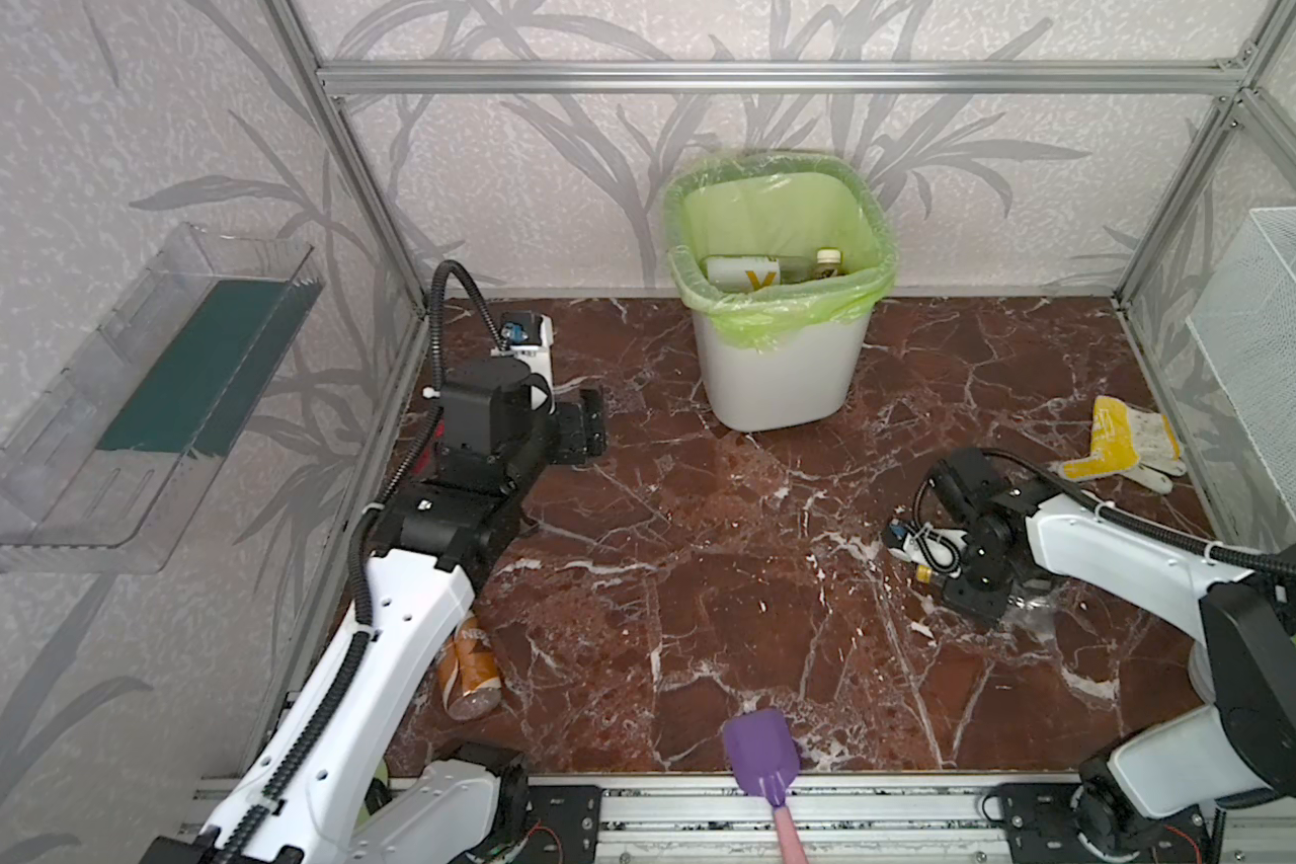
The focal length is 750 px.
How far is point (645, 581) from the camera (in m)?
0.928
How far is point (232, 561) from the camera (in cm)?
84.0
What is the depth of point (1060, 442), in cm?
105.8
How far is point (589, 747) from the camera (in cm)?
80.4
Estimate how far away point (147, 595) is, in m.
0.721
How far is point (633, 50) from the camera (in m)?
0.969
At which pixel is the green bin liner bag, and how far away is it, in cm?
(792, 208), 100.8 cm
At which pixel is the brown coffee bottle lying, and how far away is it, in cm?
(474, 670), 80.7 cm
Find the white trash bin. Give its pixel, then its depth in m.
(743, 388), 0.977 m
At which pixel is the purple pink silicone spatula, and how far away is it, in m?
(762, 753), 0.787 m
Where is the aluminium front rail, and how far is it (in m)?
(656, 829), 0.765 m
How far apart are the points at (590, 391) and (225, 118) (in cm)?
54.5
